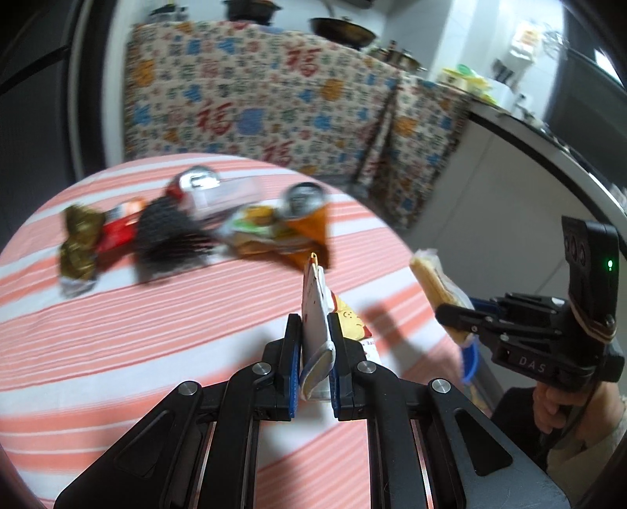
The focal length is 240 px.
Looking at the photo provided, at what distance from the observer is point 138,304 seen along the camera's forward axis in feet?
0.60

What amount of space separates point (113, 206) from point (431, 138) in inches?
37.00

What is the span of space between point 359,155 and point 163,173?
33.31 inches

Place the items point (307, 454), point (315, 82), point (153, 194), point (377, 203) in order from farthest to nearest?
point (377, 203), point (315, 82), point (153, 194), point (307, 454)

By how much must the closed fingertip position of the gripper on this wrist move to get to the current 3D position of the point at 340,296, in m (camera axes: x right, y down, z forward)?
(0.033, 0.007, 0.130)

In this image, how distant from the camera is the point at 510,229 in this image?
22.42 inches

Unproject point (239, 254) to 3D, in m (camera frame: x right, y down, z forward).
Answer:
(-0.080, -0.005, 0.266)

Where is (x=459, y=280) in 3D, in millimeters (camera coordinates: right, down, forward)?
(544, 79, 766)

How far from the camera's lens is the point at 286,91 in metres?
0.65

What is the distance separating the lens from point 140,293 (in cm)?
19.0

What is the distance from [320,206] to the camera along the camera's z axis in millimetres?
226

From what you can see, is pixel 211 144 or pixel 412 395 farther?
pixel 211 144

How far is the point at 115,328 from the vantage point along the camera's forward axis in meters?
0.16

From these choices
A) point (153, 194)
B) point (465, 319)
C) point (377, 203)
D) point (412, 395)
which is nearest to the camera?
point (412, 395)

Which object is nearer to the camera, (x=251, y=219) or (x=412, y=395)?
(x=412, y=395)

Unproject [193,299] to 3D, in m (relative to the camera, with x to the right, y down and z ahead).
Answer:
(-0.110, 0.039, 0.207)

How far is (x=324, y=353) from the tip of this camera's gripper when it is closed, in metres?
0.05

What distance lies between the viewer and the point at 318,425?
15.4 cm

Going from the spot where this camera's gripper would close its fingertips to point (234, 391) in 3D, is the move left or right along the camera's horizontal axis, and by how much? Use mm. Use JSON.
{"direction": "left", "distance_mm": 22}

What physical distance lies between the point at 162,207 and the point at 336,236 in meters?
0.23

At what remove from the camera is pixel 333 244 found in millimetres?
327

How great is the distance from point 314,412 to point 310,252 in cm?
16.1

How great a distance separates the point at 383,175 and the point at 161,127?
87.0 centimetres

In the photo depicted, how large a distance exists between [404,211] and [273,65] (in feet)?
2.37

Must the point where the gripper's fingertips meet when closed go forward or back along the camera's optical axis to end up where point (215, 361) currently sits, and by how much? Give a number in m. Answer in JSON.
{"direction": "forward", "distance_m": 0.040}

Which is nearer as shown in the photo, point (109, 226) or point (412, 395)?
point (412, 395)

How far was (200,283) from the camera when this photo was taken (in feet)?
0.73
